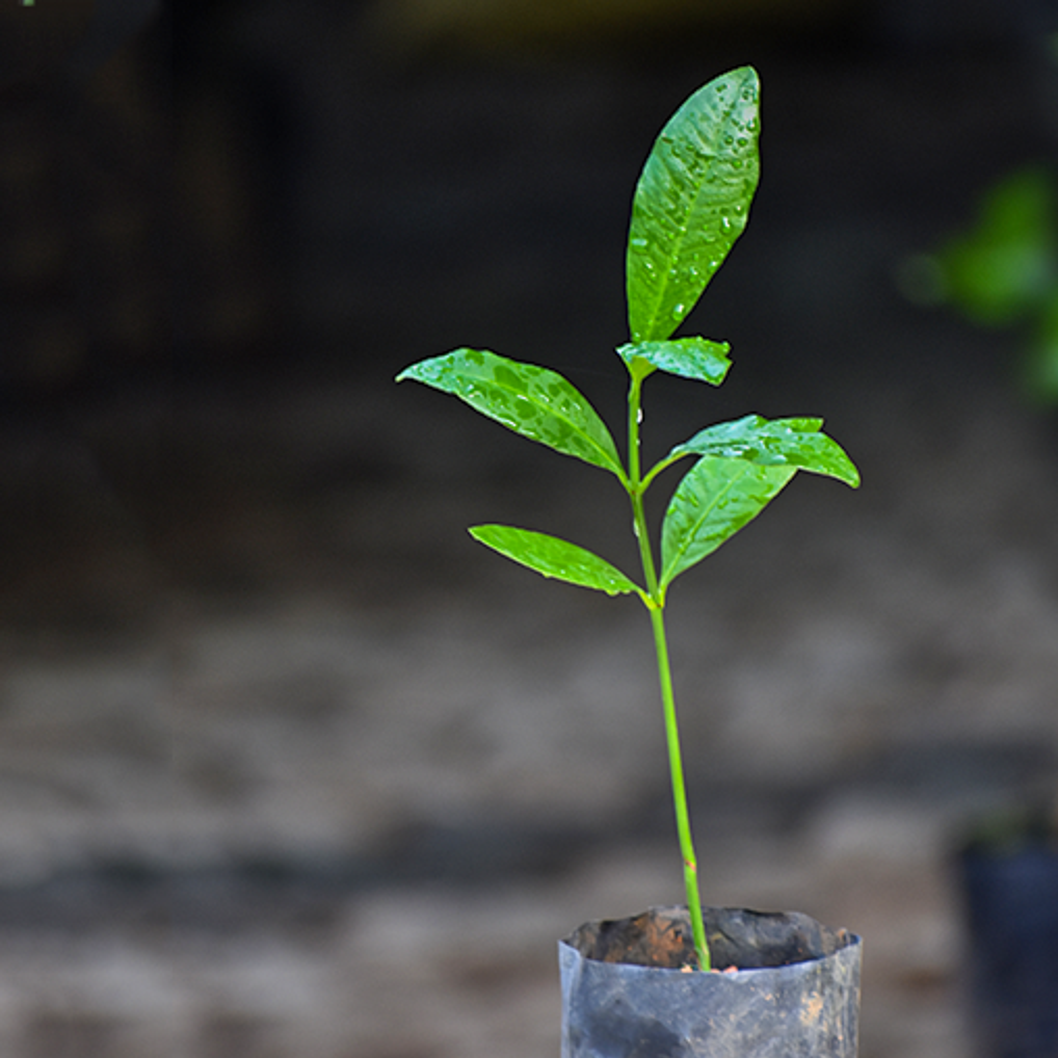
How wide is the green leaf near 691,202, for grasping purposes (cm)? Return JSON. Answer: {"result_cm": 2.5}
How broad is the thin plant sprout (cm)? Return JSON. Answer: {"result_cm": 9.4}
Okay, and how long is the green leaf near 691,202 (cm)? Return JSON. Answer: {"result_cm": 6.4}
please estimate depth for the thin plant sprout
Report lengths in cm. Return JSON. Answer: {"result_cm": 39.0}
